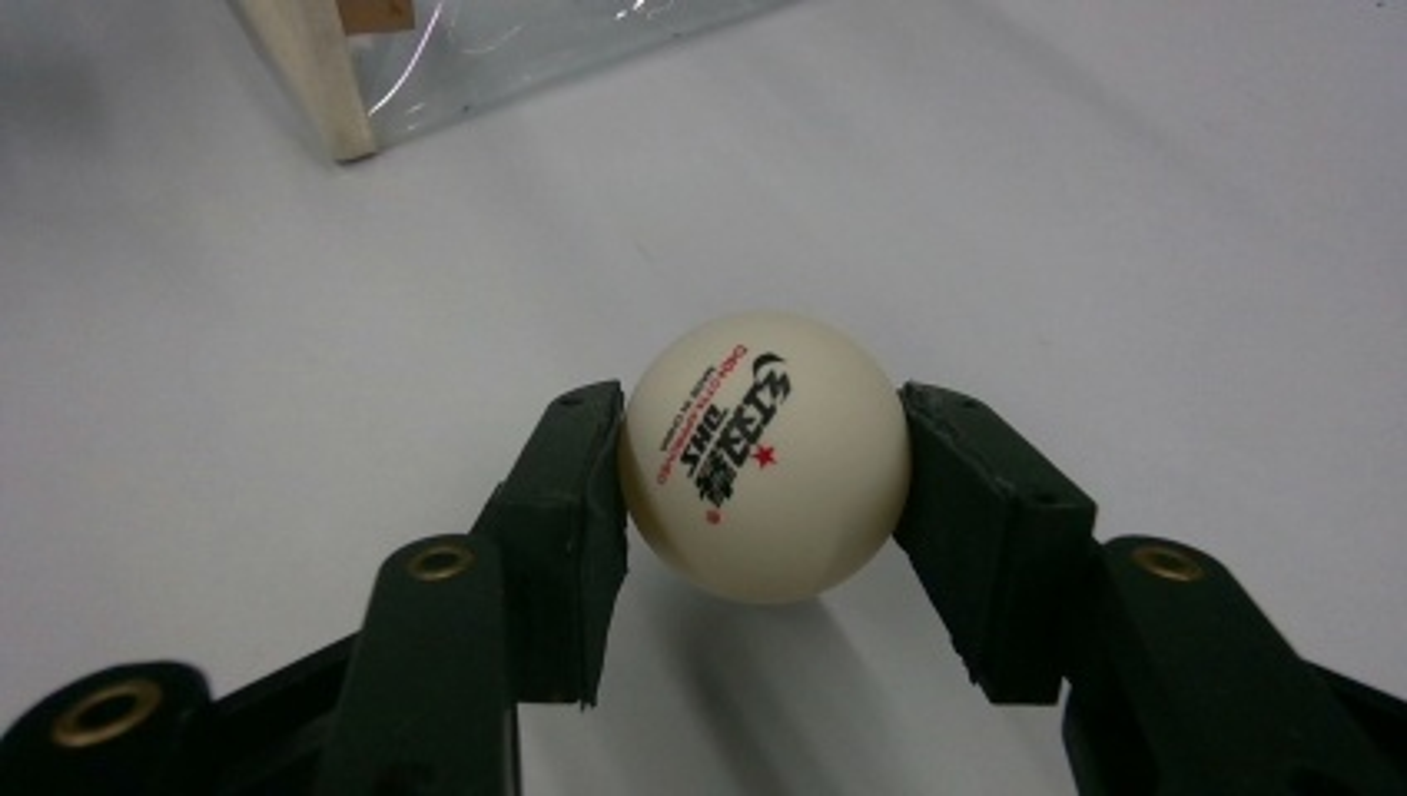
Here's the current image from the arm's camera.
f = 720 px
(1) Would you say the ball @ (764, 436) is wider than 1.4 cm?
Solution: Yes.
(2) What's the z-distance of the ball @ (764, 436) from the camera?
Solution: From the viewpoint of this photo, the ball @ (764, 436) is 6.9 cm away.
